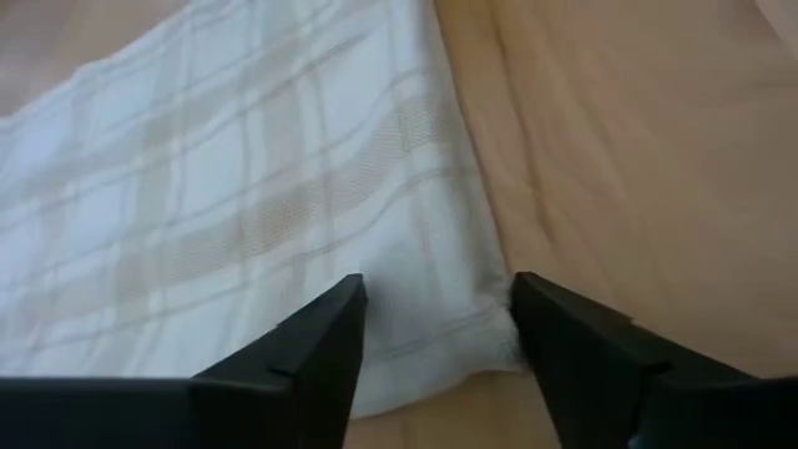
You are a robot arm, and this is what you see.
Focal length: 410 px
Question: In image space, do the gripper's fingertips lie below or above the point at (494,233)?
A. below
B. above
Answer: A.

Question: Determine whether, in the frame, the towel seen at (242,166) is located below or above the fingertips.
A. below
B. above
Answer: B.

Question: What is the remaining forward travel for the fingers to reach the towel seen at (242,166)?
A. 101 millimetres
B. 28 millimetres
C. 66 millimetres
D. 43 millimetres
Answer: C.

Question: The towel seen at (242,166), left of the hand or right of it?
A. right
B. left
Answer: B.

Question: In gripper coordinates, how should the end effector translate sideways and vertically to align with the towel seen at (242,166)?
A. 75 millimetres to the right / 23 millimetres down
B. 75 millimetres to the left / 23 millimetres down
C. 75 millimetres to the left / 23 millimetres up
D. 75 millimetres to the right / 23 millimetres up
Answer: C.

